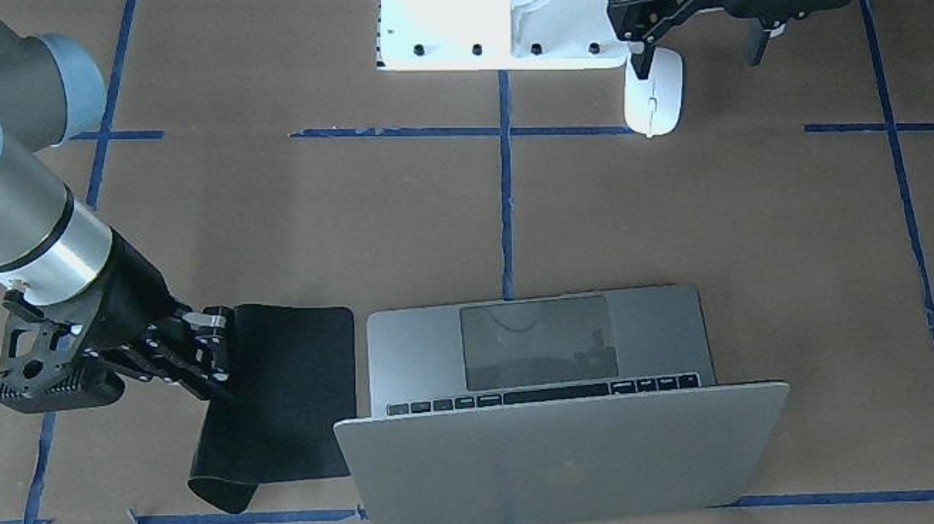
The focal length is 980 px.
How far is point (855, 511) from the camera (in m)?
0.849
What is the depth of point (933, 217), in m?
0.975
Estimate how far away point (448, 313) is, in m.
0.901
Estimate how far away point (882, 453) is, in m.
0.877
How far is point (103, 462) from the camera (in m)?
0.838
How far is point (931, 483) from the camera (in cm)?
86.3
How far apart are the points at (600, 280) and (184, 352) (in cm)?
37.7
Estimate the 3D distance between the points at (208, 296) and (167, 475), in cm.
17.5
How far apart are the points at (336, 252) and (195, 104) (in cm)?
23.4
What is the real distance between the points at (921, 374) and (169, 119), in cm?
77.4
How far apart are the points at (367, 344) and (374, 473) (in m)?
0.224
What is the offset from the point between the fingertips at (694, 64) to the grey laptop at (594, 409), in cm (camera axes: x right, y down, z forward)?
-7.8, 26.3, -9.6
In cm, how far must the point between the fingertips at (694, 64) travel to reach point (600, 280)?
24.0
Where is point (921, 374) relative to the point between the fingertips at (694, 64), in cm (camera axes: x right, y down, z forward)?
23.0, 23.4, 15.9
